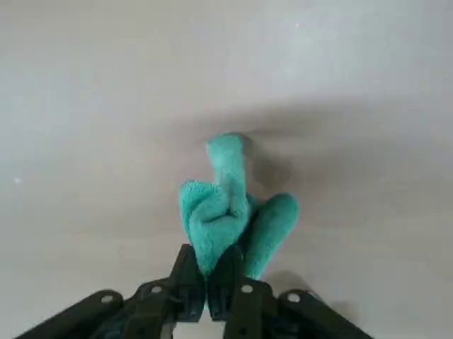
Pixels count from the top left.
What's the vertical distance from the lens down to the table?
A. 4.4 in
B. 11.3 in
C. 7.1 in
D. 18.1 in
B. 11.3 in
